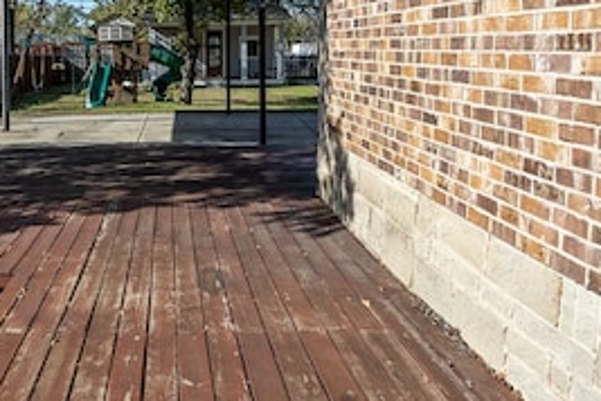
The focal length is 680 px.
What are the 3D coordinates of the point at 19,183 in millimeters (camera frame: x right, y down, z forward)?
(-2726, -146, 6260)

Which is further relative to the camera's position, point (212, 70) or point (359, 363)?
point (212, 70)

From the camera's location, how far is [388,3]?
13.0 feet

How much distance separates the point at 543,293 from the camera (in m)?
2.55

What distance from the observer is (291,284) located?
12.3 feet

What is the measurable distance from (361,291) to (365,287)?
0.25ft

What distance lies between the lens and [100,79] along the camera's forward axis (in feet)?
56.4

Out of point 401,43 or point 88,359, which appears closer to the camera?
point 88,359

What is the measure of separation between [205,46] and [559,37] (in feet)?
88.8

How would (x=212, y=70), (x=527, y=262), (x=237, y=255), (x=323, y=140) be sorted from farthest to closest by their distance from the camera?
(x=212, y=70)
(x=323, y=140)
(x=237, y=255)
(x=527, y=262)

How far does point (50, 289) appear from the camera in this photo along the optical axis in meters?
3.49

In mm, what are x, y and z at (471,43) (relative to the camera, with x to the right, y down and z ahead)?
(684, -656, 2921)

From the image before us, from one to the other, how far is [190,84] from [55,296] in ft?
50.3

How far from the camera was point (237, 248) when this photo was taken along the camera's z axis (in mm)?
4365

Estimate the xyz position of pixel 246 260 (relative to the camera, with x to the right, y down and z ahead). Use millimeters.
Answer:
(-342, 343, 4145)

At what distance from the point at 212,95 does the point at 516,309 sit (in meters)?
19.4

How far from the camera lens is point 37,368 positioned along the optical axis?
265cm

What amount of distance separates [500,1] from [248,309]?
5.79 ft

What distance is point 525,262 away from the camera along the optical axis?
8.69 ft

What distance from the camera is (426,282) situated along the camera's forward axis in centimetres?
352

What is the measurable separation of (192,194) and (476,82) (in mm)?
3479

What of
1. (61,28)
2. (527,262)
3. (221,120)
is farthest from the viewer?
(61,28)

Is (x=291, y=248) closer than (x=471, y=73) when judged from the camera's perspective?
No
